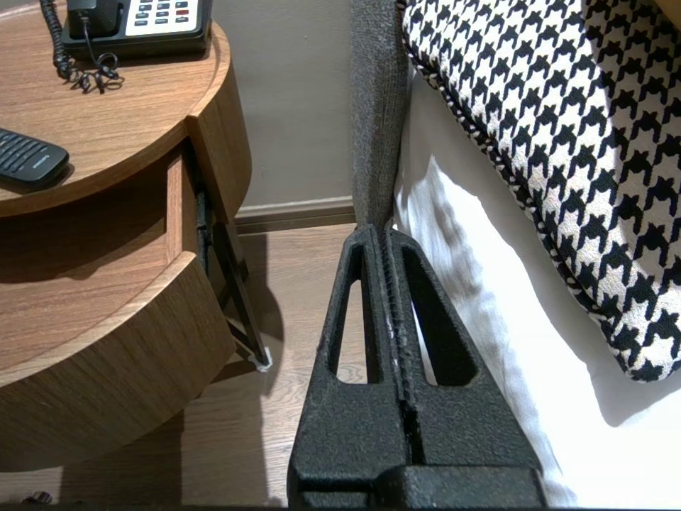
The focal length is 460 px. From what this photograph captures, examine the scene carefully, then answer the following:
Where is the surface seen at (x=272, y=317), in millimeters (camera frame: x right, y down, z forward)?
(-142, 129, 943)

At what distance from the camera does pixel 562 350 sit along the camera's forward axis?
10.37 inches

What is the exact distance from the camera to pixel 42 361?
26.1 centimetres

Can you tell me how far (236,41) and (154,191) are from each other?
13.31 inches

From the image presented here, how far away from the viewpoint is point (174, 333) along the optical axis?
0.318 meters

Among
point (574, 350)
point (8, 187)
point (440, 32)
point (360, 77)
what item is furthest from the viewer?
point (360, 77)

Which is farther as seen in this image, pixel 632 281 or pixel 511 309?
pixel 511 309

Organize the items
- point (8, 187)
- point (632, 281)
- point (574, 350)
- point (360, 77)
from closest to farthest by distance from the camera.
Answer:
point (632, 281)
point (574, 350)
point (8, 187)
point (360, 77)

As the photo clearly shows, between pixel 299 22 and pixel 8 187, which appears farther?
pixel 299 22

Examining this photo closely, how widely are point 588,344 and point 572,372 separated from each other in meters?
0.018

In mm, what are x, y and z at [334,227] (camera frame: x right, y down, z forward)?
(-15, -68, 1121)

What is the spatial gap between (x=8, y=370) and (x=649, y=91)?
0.368m

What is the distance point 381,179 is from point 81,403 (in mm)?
432

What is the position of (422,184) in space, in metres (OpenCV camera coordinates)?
(0.082, -0.071, 0.460)

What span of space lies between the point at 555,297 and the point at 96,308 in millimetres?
371

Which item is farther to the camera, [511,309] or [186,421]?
[186,421]

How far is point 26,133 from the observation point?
420mm

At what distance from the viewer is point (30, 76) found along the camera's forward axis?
0.482m

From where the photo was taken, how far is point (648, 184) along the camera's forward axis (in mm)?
208

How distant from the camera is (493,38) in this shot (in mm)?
268

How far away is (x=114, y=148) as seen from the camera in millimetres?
400

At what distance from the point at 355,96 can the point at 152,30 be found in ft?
0.909

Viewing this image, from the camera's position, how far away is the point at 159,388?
328 mm
